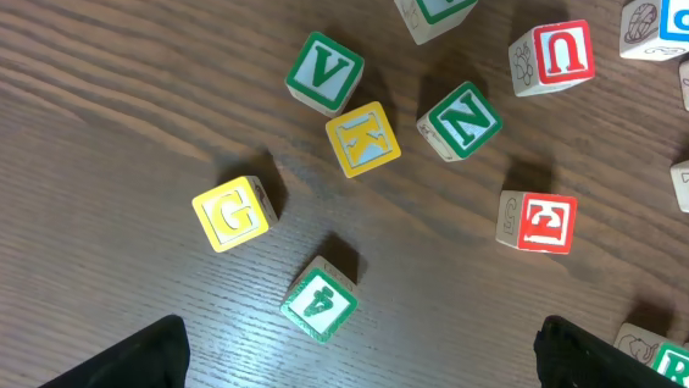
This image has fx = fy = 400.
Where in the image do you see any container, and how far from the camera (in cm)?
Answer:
not found
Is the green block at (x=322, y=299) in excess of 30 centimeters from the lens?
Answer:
no
